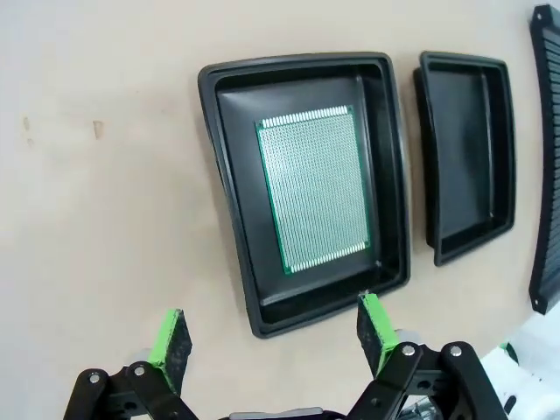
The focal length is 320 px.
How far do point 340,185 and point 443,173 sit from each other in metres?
0.114

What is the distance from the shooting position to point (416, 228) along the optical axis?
0.911 feet

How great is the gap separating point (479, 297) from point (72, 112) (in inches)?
18.43

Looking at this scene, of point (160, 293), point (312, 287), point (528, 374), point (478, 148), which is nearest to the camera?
point (160, 293)

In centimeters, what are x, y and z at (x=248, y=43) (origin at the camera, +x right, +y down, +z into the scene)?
(-2.1, -11.9, 19.8)

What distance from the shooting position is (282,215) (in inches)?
9.11

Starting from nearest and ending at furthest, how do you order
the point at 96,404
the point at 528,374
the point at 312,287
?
the point at 96,404 → the point at 312,287 → the point at 528,374

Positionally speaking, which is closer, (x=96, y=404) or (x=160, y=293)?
(x=96, y=404)

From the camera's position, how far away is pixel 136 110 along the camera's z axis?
186mm

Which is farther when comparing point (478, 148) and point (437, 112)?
point (478, 148)

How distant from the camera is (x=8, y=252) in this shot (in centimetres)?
17.1

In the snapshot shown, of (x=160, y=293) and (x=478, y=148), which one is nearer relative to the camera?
(x=160, y=293)

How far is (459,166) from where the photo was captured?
27.8cm

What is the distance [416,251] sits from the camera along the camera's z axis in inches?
11.20

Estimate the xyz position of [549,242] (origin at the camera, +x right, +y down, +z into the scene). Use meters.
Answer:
(0.414, 0.044, 0.357)

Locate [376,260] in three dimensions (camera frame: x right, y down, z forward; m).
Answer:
(0.085, 0.040, 0.267)

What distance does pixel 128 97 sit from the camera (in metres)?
0.182

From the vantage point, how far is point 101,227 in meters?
0.193

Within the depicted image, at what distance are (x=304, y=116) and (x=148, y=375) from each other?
7.50 inches

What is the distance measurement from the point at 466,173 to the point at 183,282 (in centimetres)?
28.4

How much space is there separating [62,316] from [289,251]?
0.186m

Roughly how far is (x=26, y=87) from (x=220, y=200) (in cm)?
16.5

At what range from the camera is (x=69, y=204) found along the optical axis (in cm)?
18.3
